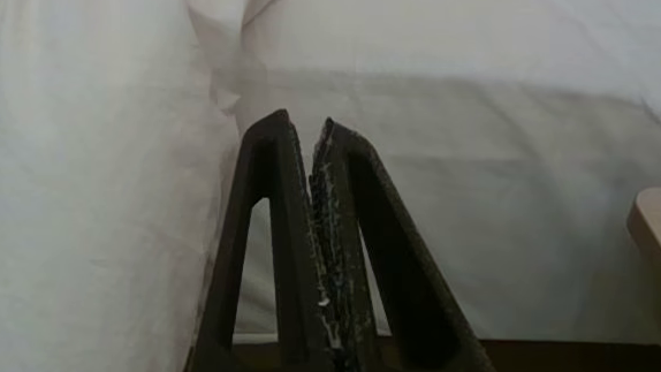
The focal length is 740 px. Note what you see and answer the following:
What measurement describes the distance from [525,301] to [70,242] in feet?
1.197

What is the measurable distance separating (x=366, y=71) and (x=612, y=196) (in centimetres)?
19.4

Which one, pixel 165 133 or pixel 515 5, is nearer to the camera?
pixel 165 133

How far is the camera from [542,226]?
0.548 meters

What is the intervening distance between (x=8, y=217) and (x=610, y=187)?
1.290 feet

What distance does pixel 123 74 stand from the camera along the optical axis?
0.395 metres

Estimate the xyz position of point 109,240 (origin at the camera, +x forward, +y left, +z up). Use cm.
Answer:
(38.6, 11.8, -2.9)

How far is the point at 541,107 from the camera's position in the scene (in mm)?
503

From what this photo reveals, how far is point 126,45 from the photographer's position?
0.400 metres

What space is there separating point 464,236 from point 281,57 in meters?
0.189

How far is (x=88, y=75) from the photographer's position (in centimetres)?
39.4

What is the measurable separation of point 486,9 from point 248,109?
18.1 centimetres

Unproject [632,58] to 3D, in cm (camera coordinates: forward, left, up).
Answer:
(51.1, -19.9, 8.5)

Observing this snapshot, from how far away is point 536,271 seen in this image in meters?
0.575

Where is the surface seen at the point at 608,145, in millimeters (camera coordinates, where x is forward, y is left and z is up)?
(515, -185, 27)

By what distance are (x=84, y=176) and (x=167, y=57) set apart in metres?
0.080

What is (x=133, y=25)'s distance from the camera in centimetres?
40.5

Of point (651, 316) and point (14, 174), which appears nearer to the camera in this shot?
point (14, 174)

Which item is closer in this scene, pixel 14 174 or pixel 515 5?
pixel 14 174

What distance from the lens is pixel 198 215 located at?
42.5cm

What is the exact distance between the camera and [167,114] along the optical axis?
0.401 m
